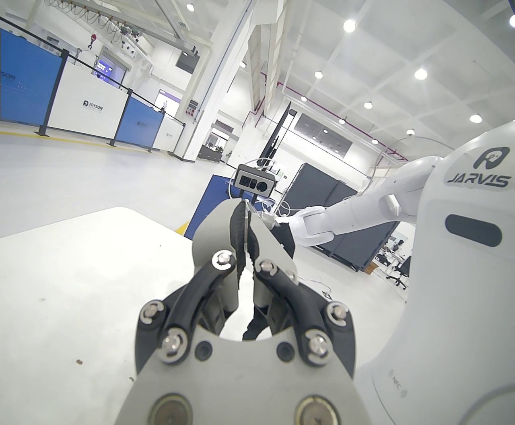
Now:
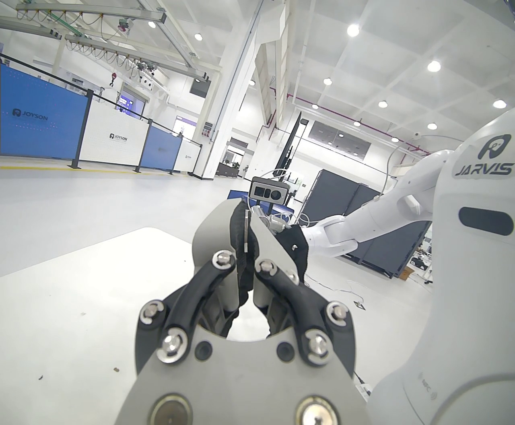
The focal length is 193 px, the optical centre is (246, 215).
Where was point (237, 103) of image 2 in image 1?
[226, 84]
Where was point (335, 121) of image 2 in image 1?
[321, 116]
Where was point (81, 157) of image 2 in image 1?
[50, 124]
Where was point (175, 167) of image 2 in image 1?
[154, 145]
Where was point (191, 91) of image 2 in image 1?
[178, 64]
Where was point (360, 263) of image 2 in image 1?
[330, 256]
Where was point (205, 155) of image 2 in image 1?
[188, 135]
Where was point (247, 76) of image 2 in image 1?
[238, 57]
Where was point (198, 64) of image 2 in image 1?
[187, 37]
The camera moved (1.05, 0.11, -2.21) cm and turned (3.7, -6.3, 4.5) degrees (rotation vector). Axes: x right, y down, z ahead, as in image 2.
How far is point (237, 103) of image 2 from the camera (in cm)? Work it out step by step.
In image 1: (226, 84)
Lens distortion: small
Without the rotation = (226, 84) rotated by (-3.7, 6.3, -4.5) degrees = (238, 103)
Disparity in x = 238 - 237 = 1 px, too small to triangulate
Depth ≈ 525.1 cm
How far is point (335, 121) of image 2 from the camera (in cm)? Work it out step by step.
In image 1: (321, 116)
Lens distortion: small
Without the rotation = (321, 116) rotated by (-3.7, 6.3, -4.5) degrees = (336, 121)
Disparity in x = 336 - 335 = 1 px, too small to triangulate
Depth ≈ 666.4 cm
